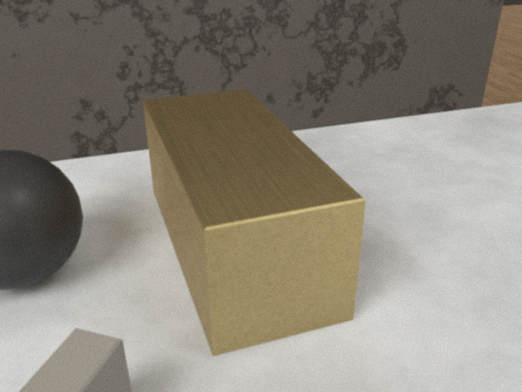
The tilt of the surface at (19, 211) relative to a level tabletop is 61 deg.
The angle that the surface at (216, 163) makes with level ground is 0 deg.
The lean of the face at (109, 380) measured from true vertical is 0 deg.
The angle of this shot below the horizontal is 29 deg.
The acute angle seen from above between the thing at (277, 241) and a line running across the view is 71 deg.
